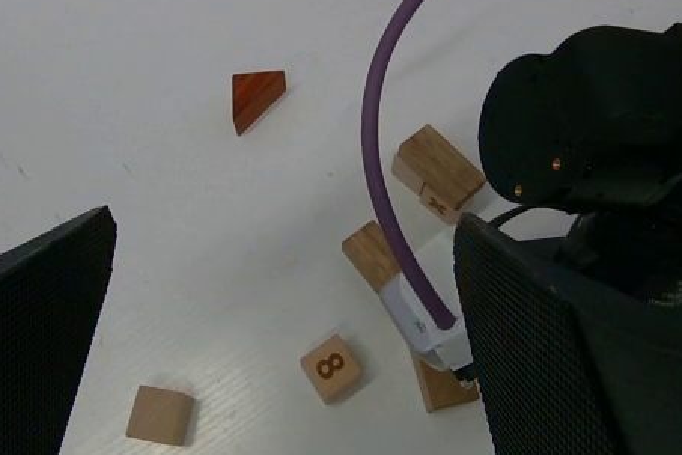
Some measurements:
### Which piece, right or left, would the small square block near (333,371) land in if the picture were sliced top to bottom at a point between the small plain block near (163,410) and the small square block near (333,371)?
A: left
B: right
B: right

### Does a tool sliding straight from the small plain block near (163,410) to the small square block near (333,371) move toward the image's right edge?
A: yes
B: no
A: yes

